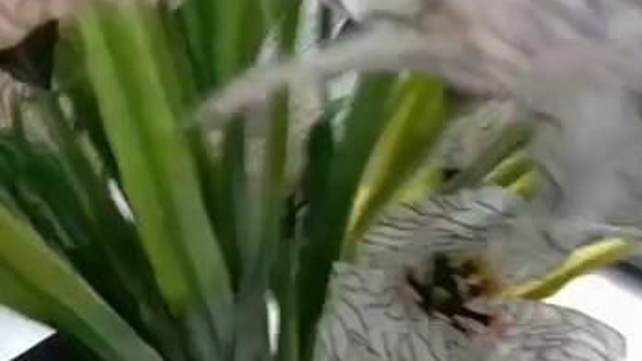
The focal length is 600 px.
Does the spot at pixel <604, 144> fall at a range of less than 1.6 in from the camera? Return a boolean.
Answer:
False
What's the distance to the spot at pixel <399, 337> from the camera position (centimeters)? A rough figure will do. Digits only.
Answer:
8
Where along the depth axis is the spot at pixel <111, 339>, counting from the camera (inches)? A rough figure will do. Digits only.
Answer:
3
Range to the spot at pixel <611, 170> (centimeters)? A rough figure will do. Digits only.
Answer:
7
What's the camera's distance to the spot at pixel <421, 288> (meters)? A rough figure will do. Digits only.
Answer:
0.08
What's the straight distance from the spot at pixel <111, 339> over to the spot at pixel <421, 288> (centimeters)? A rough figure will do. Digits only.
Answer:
4
